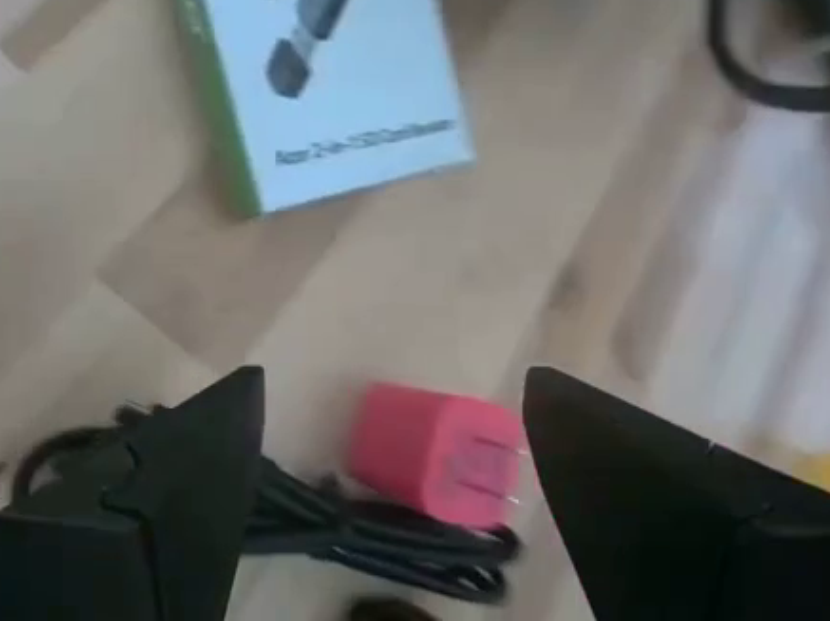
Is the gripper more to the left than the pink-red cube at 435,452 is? yep
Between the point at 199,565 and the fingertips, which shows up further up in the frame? the fingertips
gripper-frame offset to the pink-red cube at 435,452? right: 1.5cm / down: 4.3cm / forward: 4.1cm
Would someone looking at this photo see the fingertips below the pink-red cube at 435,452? nope
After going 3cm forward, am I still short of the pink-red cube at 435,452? yep
